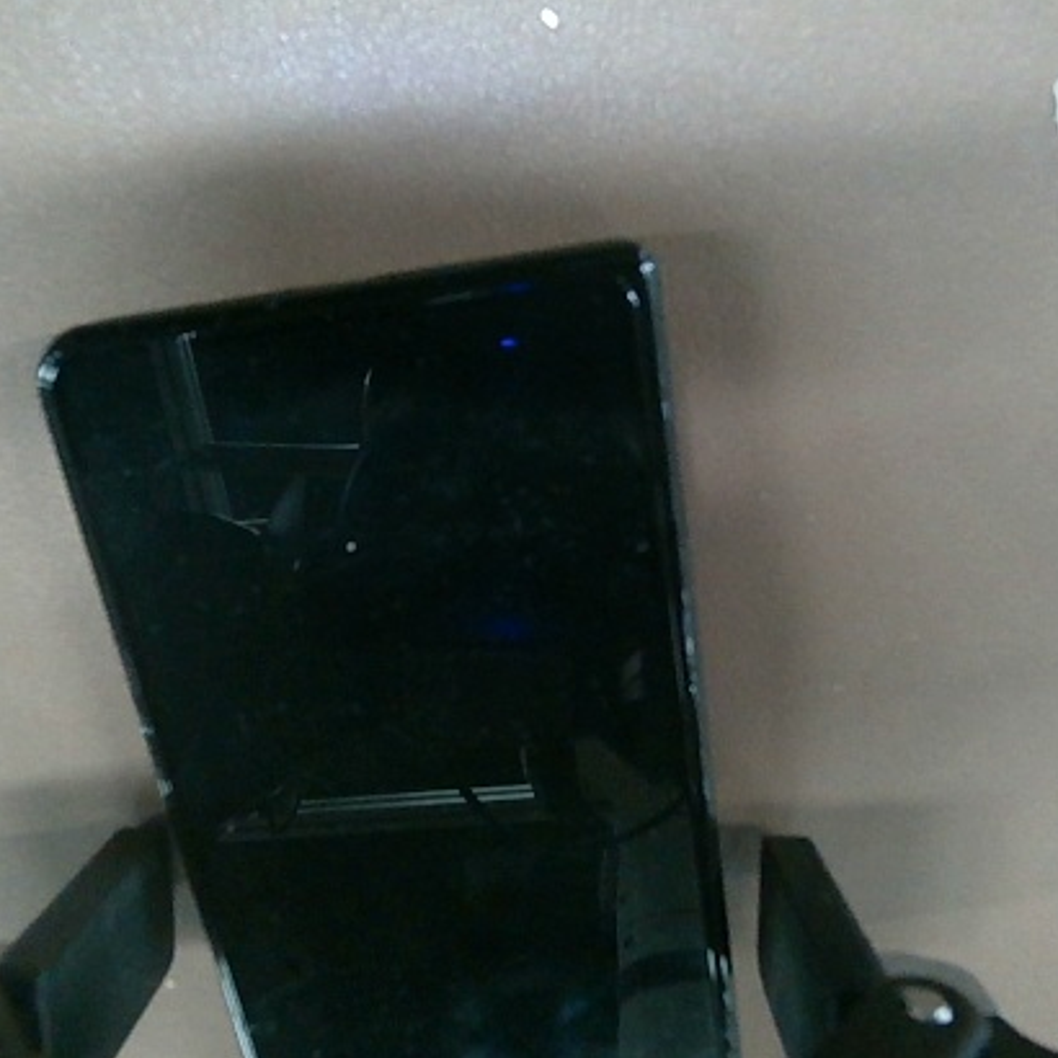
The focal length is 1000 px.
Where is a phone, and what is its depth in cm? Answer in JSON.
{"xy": [375, 509], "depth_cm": 11.6}
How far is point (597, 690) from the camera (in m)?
0.12
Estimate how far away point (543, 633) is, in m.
0.12
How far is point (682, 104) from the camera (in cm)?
11.2
